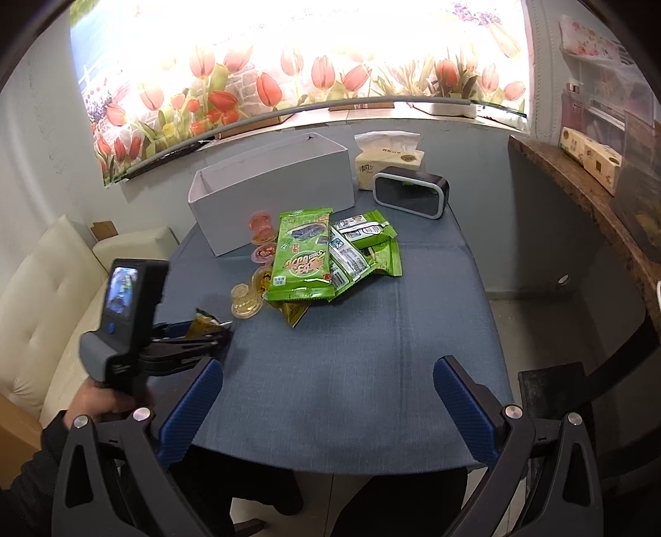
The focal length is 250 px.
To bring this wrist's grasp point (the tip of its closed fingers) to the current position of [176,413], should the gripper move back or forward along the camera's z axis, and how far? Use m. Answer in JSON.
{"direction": "back", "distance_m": 0.063}

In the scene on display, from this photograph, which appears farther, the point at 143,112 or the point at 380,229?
the point at 143,112

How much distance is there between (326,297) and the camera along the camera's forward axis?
287 mm

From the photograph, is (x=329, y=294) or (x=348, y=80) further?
(x=348, y=80)

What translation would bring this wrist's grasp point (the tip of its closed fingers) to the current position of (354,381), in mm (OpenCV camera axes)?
(29, 63, 120)

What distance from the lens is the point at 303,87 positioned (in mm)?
496

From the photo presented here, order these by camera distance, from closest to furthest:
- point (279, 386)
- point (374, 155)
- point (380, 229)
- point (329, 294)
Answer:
point (279, 386) → point (329, 294) → point (380, 229) → point (374, 155)

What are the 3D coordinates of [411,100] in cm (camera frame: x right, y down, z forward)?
(22.2, -47.7, 49.9)

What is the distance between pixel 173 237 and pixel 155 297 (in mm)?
914

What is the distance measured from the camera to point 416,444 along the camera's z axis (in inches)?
7.59

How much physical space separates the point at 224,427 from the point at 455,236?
0.42m

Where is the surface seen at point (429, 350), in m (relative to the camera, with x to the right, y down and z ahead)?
(0.114, 0.071, 0.258)

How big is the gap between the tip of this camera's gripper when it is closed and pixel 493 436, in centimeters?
9.0

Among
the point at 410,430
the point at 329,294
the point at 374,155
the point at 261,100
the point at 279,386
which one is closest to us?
the point at 410,430

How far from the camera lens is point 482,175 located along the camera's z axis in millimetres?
590

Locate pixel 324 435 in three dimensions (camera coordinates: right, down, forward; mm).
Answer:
(-1, 144, 215)

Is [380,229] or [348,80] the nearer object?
[380,229]

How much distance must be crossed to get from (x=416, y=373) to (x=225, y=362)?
8.76 inches

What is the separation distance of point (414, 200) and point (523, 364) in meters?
0.84

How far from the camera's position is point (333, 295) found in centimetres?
28.6

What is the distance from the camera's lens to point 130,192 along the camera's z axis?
2.530 feet

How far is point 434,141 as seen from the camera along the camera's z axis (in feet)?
1.82

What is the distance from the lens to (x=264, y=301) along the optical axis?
0.34 m

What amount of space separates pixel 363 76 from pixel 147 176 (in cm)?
81.4

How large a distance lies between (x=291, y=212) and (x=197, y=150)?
0.56 m

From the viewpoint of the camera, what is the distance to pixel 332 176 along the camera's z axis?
0.42 m

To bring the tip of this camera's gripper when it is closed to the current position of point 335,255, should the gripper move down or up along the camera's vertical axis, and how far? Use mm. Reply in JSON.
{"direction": "up", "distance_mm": 75}
